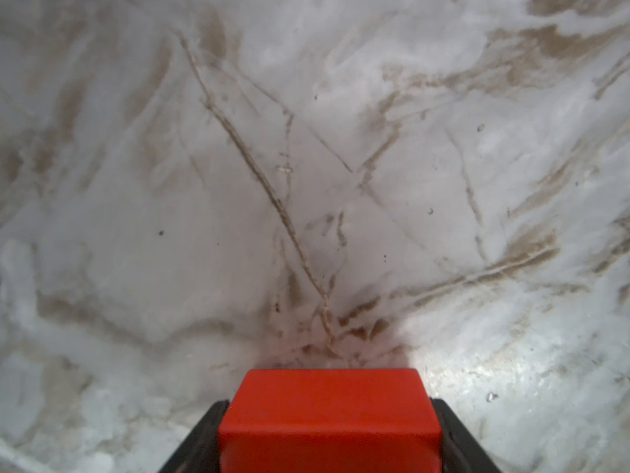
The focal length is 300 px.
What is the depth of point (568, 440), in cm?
11.4
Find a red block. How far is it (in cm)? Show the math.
Location: (325, 435)
Edges: (218, 435), (441, 435)
Span in pixels = 441 − 218 = 223 px
Physical span ≈ 5.9 cm
Distance from the camera = focal length × physical span ÷ span in pixels = 300 × 5.9 ÷ 223 = 7.9 cm
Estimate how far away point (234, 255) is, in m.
0.104
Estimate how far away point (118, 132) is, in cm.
9.8
